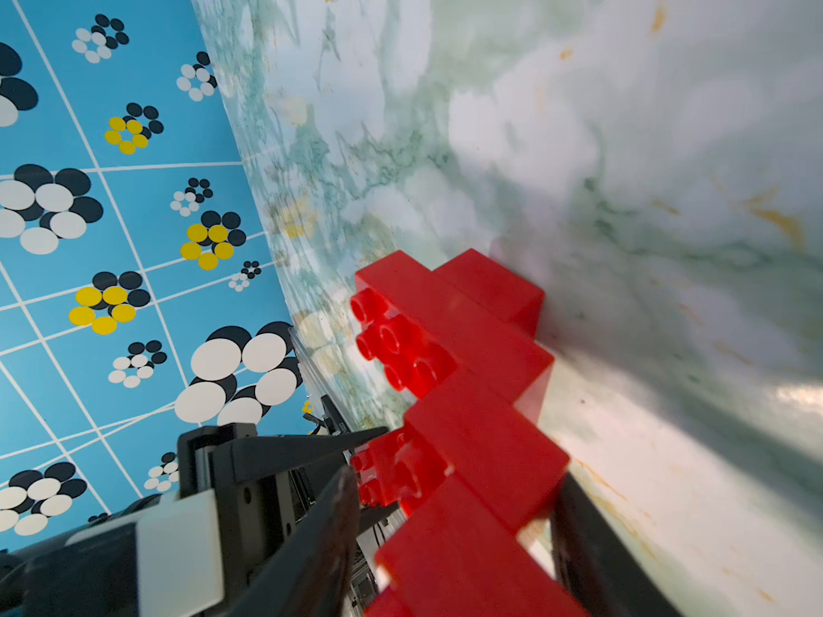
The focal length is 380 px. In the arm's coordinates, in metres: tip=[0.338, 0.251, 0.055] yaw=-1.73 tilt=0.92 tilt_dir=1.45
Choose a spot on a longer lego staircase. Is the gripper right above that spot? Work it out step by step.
Longer lego staircase: at (471, 345)
Spot straight below the gripper: (563, 398)
Offset right in the image ≈ -0.013 m
Offset up in the image ≈ 0.025 m
Image right, in the arm's axes = (cos(yaw), sin(yaw)) = (cos(-1.73), sin(-1.73)) = (-0.159, -0.987)
Image up, in the arm's axes = (-sin(yaw), cos(yaw)) = (0.987, -0.159)
Move = offset right × image right + offset up × image up = -0.013 × (-0.159, -0.987) + 0.025 × (0.987, -0.159) = (0.027, 0.009) m
Goal = tip + move = (0.338, 0.251) + (0.027, 0.009) = (0.365, 0.260) m
Length of the move = √(0.027² + 0.009²) = 0.028 m
Lined up (within 0.02 m)? 0.028 ≥ 0.02, so no
